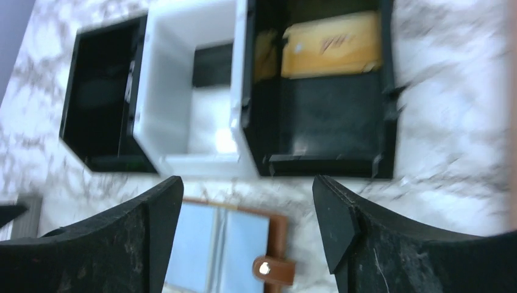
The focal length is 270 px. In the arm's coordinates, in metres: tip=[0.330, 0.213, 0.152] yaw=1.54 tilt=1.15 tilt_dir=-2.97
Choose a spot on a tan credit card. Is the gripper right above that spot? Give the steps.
Tan credit card: pixel (333, 47)
Where the gripper would land: (304, 193)
Offset right in the image ≈ 0.042 m
Offset up in the image ≈ 0.146 m
Image right, in the arm's axes = (cos(yaw), sin(yaw)) = (cos(1.54), sin(1.54)) = (0.031, 1.000)
Image up, in the arm's axes = (-sin(yaw), cos(yaw)) = (-1.000, 0.031)
Move = offset right × image right + offset up × image up = 0.042 × (0.031, 1.000) + 0.146 × (-1.000, 0.031) = (-0.145, 0.047) m
Goal = tip + move = (0.330, 0.213) + (-0.145, 0.047) = (0.185, 0.260) m
Length of the move = √((-0.145)² + 0.047²) = 0.152 m
Lined up (within 0.02 m)? 0.152 ≥ 0.02, so no
